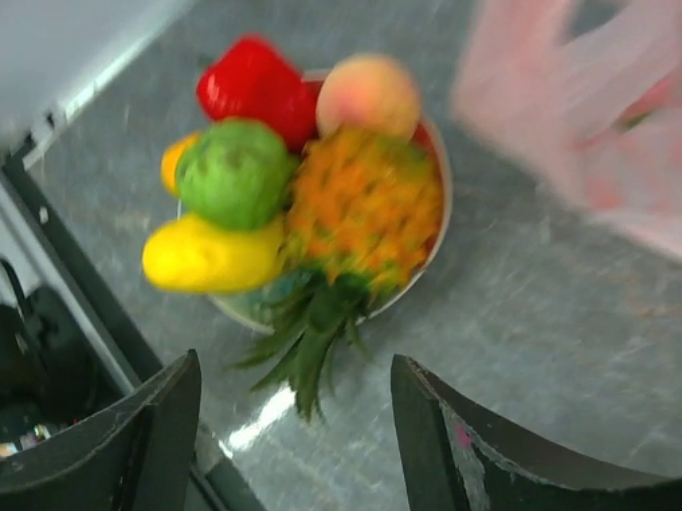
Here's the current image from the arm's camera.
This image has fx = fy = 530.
In this frame rotated by 180 degrees, is the red pepper at (253, 83) to the right or left of the pineapple?
Right
With the least rotation, the arm should get the yellow mango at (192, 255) off the edge of the image. Should the camera yaw left or right?
Right
After a left-right flip of the image, is the pineapple to the right or left of the red pepper at (253, 83)?
Left
For a narrow frame that holds only half the photo, right or left, which half should go in so the yellow mango is included?
Left
